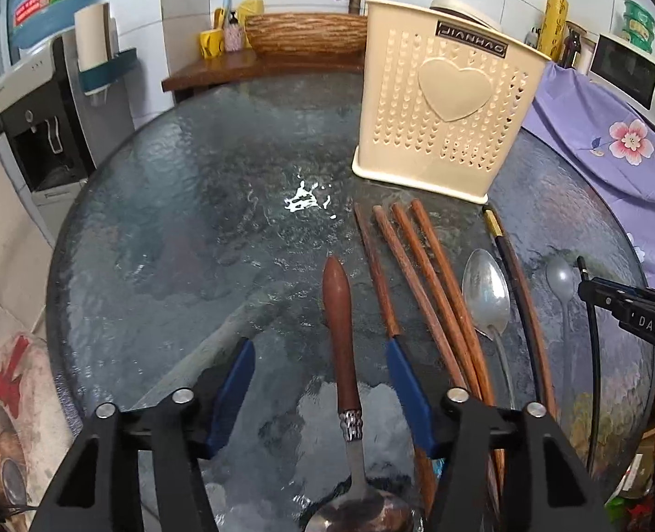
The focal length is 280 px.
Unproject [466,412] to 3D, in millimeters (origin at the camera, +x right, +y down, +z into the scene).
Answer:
(39, 41, 65)

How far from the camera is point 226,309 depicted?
0.515 ft

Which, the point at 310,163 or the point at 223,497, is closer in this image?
the point at 223,497

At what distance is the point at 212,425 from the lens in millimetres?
63

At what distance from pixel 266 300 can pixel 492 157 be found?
212mm

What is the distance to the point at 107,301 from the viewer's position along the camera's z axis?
14.9 cm

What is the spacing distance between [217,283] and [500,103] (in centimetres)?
24.0

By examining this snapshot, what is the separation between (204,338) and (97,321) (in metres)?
0.09

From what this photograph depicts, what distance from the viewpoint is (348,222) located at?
20.8cm

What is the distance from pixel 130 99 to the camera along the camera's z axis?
0.60m

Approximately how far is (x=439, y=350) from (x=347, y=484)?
8.7 centimetres

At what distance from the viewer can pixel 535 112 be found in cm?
53.6

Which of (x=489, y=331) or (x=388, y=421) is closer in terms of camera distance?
(x=388, y=421)

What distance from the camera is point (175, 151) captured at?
271 mm

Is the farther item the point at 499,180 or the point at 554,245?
the point at 499,180

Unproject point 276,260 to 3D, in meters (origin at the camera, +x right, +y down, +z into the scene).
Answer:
(-0.033, -0.003, 0.181)

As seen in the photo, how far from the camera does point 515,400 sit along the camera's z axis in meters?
0.13

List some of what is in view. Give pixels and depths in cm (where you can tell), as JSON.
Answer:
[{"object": "pale translucent spoon", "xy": [559, 280], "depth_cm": 18.8}, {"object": "woven basket", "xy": [304, 32], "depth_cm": 51.9}, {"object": "white microwave", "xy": [635, 73]}, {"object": "metal spoon", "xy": [485, 298], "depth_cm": 15.3}, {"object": "wooden-handled spoon", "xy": [341, 340], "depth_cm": 14.0}, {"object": "gold band", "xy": [492, 223]}]
